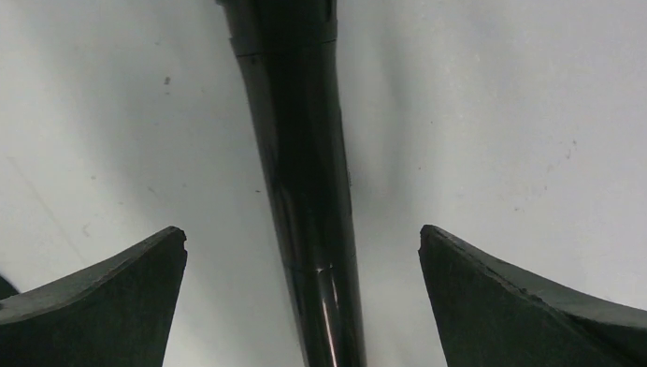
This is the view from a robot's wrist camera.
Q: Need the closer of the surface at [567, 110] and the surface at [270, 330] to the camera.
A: The surface at [567, 110], I think.
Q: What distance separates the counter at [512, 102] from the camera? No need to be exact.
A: Around 18 centimeters.
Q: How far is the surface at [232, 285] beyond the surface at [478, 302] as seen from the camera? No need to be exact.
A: 12 centimeters behind.
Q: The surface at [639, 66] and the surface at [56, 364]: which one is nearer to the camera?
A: The surface at [56, 364] is the nearer one.
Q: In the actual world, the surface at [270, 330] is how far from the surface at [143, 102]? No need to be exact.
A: roughly 14 centimeters
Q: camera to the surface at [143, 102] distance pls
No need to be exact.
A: I'd say 20 centimeters.
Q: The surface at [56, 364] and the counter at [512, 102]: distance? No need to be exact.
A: Around 18 centimeters, point to point.
